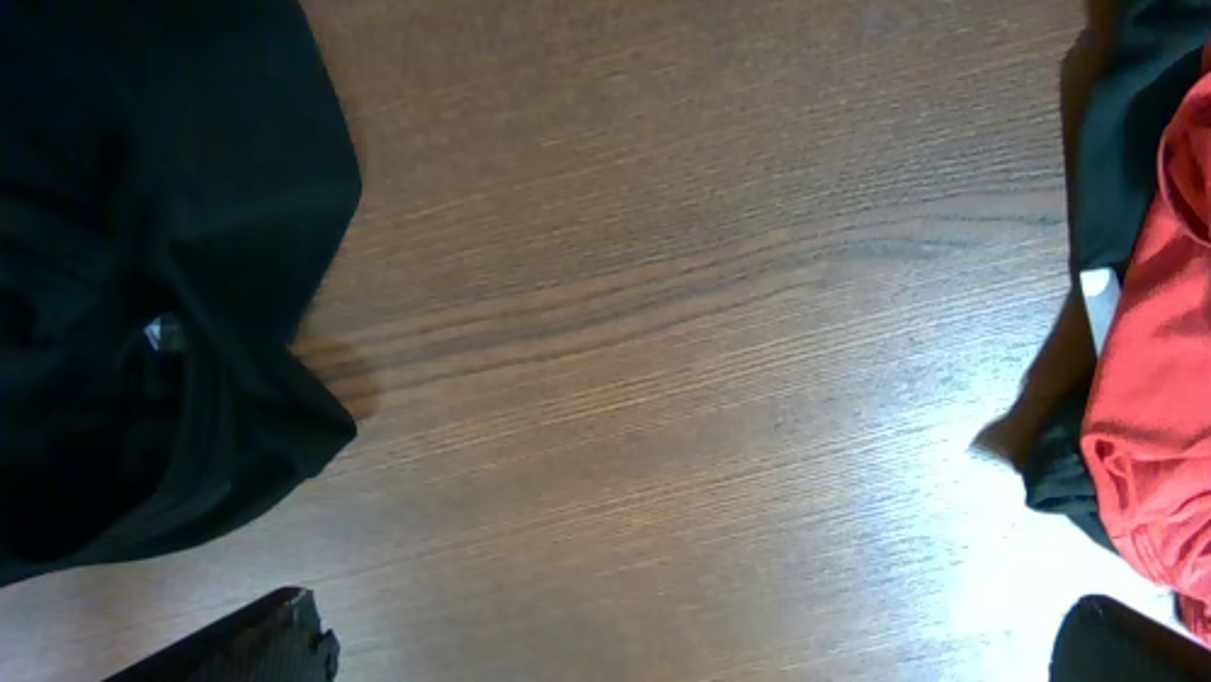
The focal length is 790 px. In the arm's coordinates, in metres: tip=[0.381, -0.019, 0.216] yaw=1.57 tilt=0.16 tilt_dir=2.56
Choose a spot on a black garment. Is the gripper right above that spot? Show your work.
Black garment: at (144, 185)
Where the gripper would land: (643, 266)
Error right in the image ≈ -0.175 m
Error up in the image ≈ 0.034 m
Image right, in the arm's axes = (cos(yaw), sin(yaw)) = (cos(1.57), sin(1.57)) = (0.001, 1.000)
Image up, in the arm's axes = (-sin(yaw), cos(yaw)) = (-1.000, 0.001)
Move = error right · image right + error up · image up = -0.175 · (0.001, 1.000) + 0.034 · (-1.000, 0.001) = (-0.034, -0.175) m
Target = tip + move = (0.381, -0.019) + (-0.034, -0.175) = (0.347, -0.194) m
Length of the move = √((-0.034)² + (-0.175)²) = 0.178 m
Lined up (within 0.02 m)? 0.178 ≥ 0.02, so no
